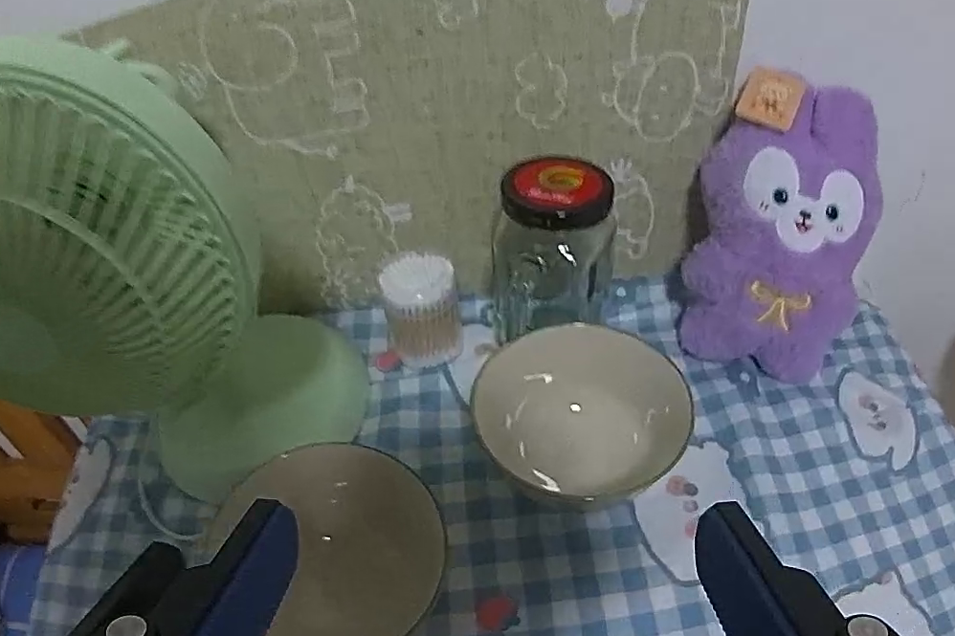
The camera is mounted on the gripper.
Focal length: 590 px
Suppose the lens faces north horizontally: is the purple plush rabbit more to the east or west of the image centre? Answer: east
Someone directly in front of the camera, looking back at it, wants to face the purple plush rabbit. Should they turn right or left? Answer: left
